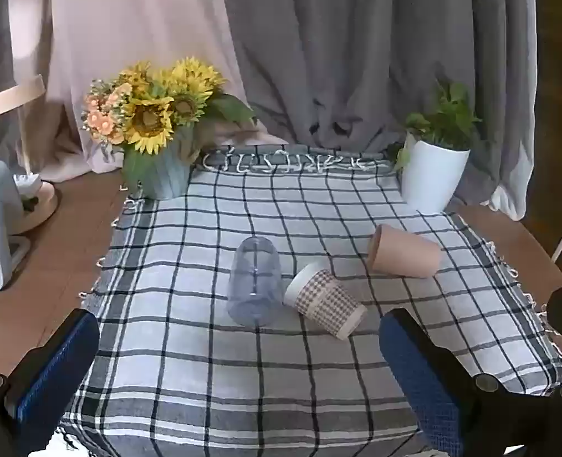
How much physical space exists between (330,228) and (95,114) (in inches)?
17.88

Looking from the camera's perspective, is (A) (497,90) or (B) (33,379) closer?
(B) (33,379)

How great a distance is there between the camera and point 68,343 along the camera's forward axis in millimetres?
84

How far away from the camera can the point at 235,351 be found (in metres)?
0.401

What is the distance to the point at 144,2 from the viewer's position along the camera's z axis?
1.768 feet

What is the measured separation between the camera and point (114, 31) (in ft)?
1.801

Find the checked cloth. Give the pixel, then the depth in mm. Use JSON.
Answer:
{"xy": [243, 391], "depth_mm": 357}

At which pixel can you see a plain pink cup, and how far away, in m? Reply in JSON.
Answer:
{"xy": [405, 250], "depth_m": 0.499}

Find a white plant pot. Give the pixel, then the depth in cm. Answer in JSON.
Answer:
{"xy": [435, 174], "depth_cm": 62.6}

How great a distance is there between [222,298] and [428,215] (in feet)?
1.522

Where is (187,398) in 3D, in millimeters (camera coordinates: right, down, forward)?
(-101, 194, 342)

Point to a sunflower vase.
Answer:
(163, 164)

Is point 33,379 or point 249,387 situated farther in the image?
point 249,387

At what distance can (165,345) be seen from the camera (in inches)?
15.57

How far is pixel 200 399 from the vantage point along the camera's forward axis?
0.342 m

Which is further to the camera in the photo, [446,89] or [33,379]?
[446,89]

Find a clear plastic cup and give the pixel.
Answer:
[255, 283]

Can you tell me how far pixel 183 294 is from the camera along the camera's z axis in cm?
47.0

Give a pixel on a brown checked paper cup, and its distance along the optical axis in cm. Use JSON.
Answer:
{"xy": [324, 300], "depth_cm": 41.2}

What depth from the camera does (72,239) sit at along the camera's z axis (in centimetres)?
54.8

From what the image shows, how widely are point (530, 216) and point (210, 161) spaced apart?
787 millimetres

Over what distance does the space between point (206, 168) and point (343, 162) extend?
32.6 cm

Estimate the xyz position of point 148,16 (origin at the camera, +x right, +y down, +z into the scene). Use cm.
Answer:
(-26.1, -43.7, 56.2)
